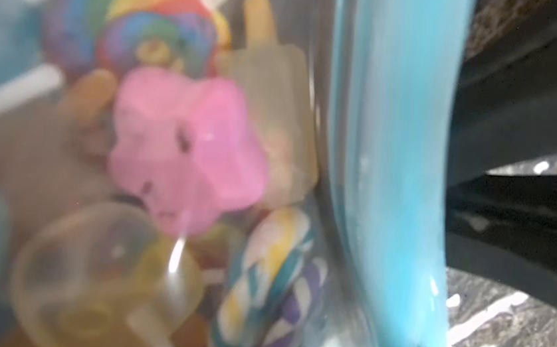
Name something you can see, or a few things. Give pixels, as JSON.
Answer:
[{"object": "blue zip strip", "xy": [408, 69]}]

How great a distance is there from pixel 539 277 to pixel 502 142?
1.10 inches

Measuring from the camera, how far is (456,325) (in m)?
0.119

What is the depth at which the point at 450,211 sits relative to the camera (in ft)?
0.271

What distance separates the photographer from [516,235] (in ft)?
0.257

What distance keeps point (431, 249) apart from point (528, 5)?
5.8 centimetres

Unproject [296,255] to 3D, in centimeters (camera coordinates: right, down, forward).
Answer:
(0.4, 1.4, 8.7)

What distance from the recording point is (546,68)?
0.193 feet

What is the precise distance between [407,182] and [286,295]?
31 millimetres

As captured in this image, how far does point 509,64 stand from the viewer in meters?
0.066

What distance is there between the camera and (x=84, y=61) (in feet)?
0.237

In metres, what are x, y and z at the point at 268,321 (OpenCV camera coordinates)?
(-0.001, 0.026, 0.090)

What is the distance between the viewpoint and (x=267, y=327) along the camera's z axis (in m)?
0.090

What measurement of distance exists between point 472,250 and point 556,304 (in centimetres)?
1.8

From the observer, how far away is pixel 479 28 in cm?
9.1
